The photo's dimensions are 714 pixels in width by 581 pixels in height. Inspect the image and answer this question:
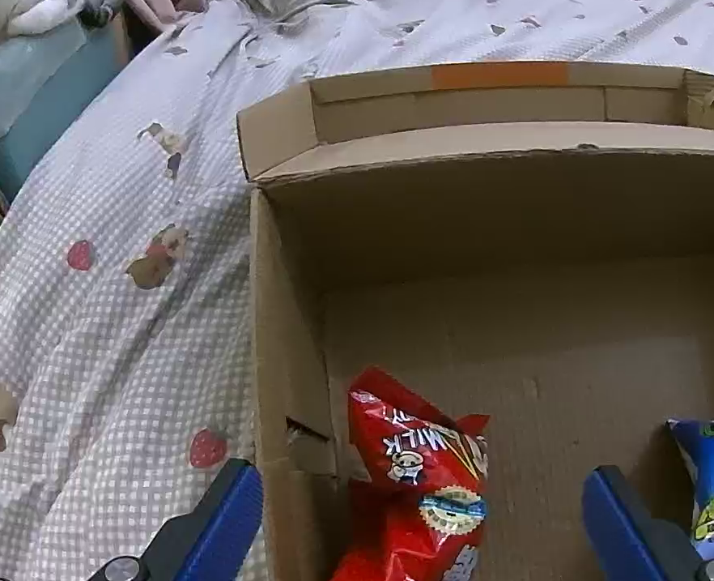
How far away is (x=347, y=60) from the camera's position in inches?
21.61

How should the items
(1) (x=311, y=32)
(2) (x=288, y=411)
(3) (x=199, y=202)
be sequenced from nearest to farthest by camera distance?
(2) (x=288, y=411)
(3) (x=199, y=202)
(1) (x=311, y=32)

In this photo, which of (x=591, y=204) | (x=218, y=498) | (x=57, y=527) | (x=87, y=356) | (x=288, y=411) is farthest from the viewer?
(x=87, y=356)

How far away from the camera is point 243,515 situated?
0.098 meters

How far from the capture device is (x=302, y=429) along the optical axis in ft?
0.606

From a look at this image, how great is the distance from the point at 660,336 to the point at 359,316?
0.542 feet

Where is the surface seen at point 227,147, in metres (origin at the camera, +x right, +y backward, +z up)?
(-0.126, -0.456, 0.138)

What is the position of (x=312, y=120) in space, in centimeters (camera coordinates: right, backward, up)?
(-3.2, -32.8, 11.6)

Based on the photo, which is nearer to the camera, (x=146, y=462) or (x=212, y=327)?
(x=146, y=462)

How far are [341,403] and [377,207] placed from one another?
10.3cm

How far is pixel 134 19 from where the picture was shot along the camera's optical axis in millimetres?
667

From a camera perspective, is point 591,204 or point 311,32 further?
point 311,32

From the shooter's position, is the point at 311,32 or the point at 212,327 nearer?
the point at 212,327

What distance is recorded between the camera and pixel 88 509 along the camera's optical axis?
0.784ft

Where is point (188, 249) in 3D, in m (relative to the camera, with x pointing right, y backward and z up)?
(-0.118, -0.333, 0.029)

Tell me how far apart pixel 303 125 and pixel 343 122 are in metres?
0.052

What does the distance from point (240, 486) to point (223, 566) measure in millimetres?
19

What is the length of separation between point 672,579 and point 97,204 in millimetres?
412

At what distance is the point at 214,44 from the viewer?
0.618m

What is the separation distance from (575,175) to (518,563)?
17.5cm

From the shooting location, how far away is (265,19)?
808mm

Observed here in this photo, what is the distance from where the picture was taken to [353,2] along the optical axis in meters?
0.676

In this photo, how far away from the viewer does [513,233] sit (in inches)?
8.79
